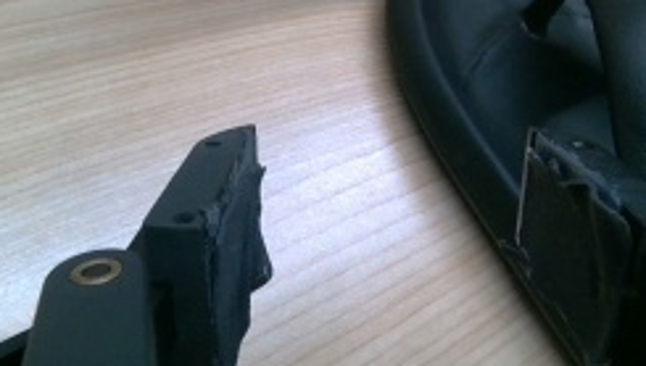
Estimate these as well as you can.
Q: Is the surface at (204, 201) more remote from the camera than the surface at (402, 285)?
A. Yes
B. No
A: B
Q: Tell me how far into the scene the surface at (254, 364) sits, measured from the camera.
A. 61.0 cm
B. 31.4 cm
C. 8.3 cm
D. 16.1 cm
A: D
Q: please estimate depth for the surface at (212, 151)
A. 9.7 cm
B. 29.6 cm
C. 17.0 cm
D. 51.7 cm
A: A
